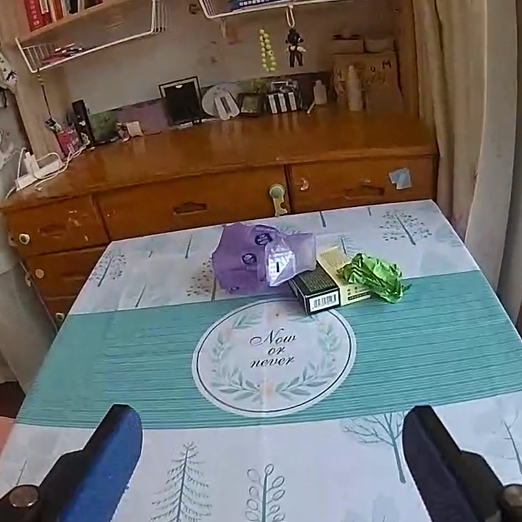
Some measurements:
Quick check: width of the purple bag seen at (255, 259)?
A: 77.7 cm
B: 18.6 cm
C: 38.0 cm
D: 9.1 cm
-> D: 9.1 cm
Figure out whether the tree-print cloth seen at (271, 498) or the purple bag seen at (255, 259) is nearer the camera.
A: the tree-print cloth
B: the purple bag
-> A: the tree-print cloth
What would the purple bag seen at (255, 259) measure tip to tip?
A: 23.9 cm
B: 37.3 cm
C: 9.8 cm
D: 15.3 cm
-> D: 15.3 cm
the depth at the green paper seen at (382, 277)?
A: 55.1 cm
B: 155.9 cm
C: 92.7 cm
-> A: 55.1 cm
